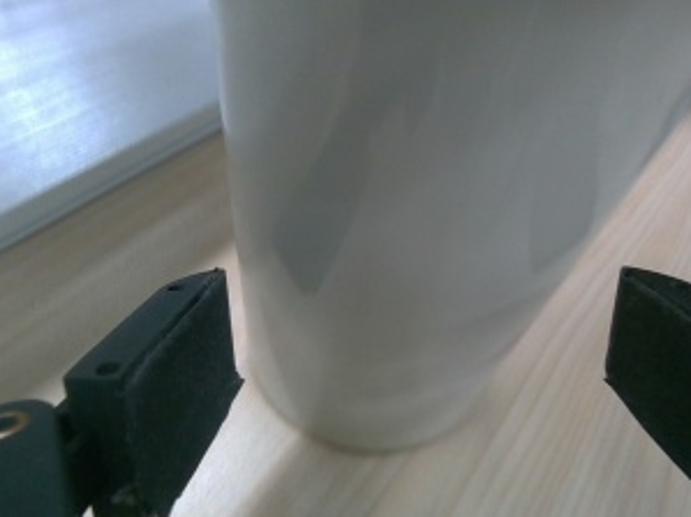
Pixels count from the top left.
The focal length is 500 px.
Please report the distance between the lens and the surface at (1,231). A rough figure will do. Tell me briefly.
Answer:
About 0.17 m.
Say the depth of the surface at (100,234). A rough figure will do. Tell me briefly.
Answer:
Somewhere near 0.18 m.
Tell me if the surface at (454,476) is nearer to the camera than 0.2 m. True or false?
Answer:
true
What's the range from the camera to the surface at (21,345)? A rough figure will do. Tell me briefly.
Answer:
Around 0.15 m.
